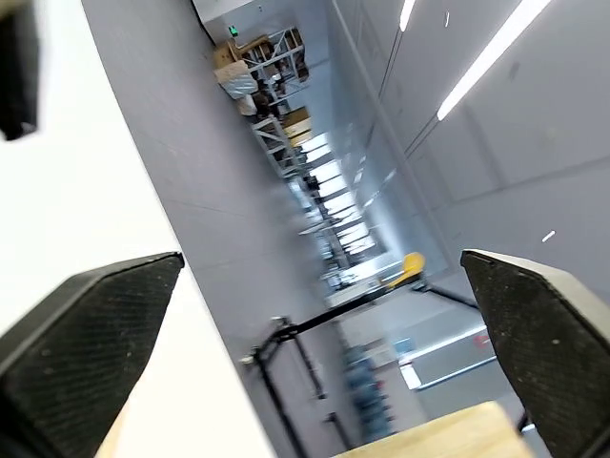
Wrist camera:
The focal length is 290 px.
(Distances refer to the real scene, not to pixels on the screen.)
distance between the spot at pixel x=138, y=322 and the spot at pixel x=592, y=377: 10.2 centimetres
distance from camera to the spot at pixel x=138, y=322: 7.7 centimetres
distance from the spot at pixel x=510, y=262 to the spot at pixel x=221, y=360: 34.4 centimetres
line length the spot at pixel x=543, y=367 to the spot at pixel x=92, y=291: 10.1 centimetres
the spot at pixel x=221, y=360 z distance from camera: 34.5 centimetres
